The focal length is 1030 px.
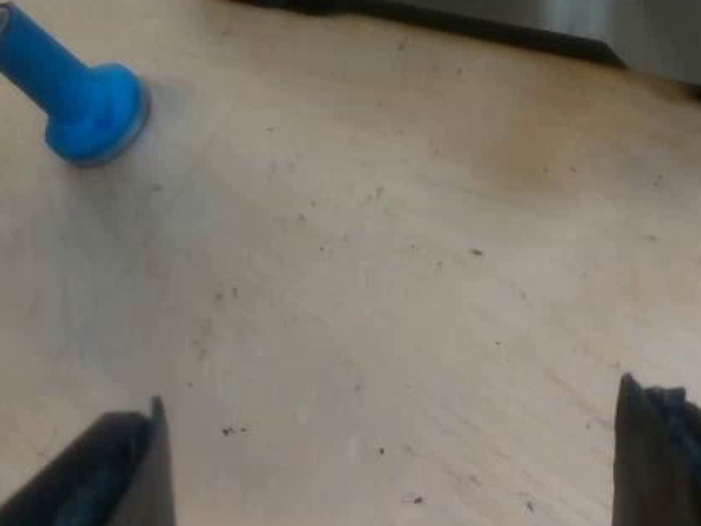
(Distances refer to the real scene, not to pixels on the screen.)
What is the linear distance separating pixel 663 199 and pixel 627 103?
0.139ft

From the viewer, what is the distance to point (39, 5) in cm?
56.8

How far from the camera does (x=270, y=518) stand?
0.33 meters

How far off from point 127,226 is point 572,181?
0.643ft

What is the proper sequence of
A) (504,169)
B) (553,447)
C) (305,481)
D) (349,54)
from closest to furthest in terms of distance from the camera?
(553,447) → (305,481) → (504,169) → (349,54)

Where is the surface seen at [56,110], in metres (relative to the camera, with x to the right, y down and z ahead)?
(-0.127, -0.066, 0.454)

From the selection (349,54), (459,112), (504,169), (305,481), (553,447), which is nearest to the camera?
(553,447)

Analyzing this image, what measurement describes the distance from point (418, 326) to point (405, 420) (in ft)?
0.11

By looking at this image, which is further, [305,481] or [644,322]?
[305,481]

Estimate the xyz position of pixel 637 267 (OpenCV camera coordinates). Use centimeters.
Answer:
(8.8, 0.1, 31.2)

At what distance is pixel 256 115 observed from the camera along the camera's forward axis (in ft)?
1.43

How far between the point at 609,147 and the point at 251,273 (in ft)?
0.46

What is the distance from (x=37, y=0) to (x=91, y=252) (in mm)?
199

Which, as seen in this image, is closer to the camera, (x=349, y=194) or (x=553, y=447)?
(x=553, y=447)

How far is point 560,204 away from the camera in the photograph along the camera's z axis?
33.7 cm

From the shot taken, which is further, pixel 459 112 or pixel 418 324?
pixel 459 112

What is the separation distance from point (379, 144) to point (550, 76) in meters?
0.07

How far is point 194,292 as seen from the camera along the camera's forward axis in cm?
40.0

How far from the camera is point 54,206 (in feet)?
1.55

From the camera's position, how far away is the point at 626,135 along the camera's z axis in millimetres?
338

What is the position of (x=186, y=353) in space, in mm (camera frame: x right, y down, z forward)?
(-61, 34, 386)

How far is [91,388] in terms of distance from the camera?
0.40 meters

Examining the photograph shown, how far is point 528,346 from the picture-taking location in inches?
12.45
